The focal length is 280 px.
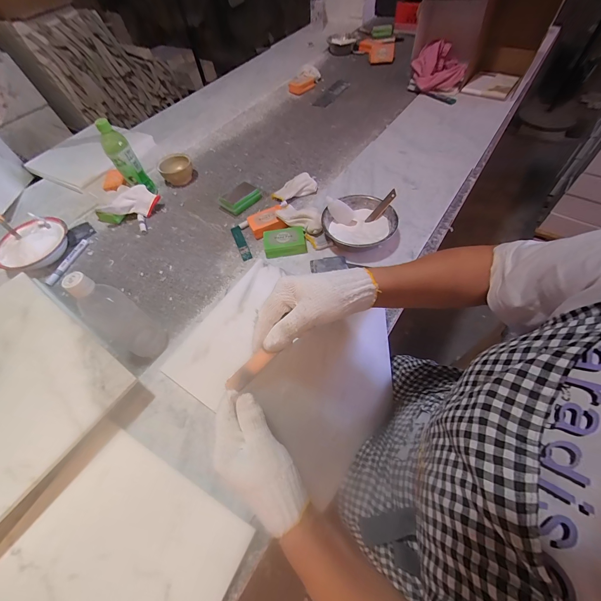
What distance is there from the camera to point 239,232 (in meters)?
0.708

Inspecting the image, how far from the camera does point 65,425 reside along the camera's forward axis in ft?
1.343

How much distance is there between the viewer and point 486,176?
1.662m

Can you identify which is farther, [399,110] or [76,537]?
[399,110]

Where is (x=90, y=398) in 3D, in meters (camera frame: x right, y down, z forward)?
(-0.318, 0.149, 0.426)

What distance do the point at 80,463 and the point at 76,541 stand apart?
9.9 cm

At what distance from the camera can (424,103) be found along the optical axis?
981mm

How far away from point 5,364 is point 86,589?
0.368 m

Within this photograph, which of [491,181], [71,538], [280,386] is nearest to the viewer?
[280,386]

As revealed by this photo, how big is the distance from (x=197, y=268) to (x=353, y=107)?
0.876 metres

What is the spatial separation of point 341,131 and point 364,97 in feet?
0.885

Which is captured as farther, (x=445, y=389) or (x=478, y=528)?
(x=445, y=389)

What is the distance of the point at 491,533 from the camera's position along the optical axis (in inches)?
7.36

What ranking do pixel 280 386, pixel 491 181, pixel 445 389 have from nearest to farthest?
pixel 280 386, pixel 445 389, pixel 491 181

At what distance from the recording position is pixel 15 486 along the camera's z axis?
37.0cm

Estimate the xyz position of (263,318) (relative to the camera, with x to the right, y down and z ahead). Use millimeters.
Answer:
(-40, 19, 305)

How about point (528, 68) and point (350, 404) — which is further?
point (528, 68)

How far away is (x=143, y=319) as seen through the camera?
1.598ft

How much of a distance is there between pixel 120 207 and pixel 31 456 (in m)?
0.571

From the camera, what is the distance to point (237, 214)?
74.7 centimetres

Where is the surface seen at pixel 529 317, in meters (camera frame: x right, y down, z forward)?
(0.259, 0.019, 0.319)

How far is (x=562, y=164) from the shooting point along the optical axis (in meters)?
1.681

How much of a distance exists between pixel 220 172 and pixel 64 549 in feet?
2.878
